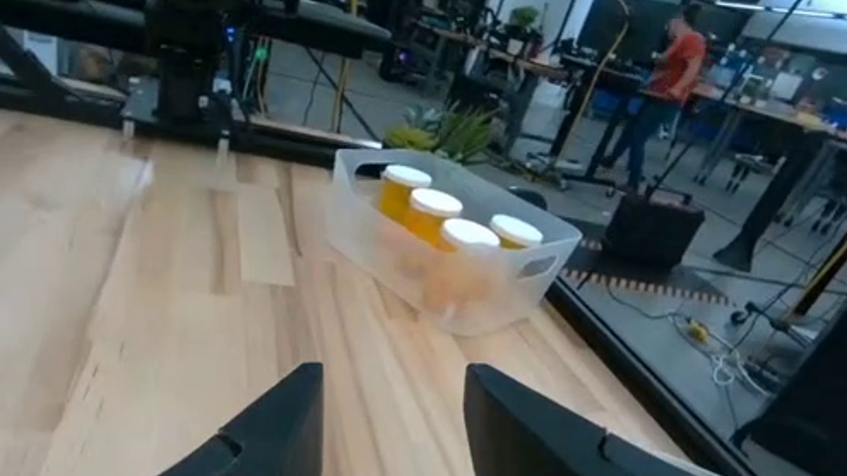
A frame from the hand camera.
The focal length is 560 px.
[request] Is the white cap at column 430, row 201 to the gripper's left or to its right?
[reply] right
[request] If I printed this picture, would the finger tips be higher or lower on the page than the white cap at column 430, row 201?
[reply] lower
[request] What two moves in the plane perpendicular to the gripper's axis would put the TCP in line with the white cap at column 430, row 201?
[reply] 5.6 centimeters to the right / 4.2 centimeters down
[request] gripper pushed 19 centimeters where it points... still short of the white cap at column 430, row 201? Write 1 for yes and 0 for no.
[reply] 1
